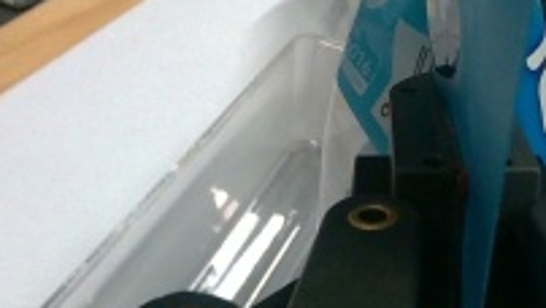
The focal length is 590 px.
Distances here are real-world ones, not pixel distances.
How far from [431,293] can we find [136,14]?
0.409 metres

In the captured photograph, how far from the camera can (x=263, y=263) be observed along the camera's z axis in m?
0.304

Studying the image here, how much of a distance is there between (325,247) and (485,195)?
2.0cm

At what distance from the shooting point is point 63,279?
11.86 inches

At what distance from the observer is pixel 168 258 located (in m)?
0.308

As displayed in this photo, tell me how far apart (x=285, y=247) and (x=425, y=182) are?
24.0cm

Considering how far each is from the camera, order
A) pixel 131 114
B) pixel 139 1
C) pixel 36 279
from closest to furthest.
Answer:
pixel 36 279, pixel 131 114, pixel 139 1

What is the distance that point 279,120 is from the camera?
0.349 meters

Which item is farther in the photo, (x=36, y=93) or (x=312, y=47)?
(x=36, y=93)

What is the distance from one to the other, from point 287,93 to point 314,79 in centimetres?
1.7

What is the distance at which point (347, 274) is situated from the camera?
0.064 metres

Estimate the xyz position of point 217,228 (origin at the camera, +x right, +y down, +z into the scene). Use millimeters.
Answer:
(-27, 38, 320)

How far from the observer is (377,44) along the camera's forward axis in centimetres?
13.8

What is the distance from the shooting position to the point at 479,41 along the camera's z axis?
6.3cm

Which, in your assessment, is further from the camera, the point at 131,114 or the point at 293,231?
the point at 131,114

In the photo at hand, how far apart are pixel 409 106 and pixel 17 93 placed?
346 millimetres

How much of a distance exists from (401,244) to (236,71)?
35.0cm

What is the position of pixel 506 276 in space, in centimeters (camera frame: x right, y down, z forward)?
(3.1, 1.7, 7.6)

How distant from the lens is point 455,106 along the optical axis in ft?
0.271

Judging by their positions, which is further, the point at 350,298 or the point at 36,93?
the point at 36,93

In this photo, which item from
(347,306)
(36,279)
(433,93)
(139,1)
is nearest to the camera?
(347,306)

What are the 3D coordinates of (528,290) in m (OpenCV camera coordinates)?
(0.032, 0.018, 0.072)

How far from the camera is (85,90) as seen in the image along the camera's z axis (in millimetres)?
394
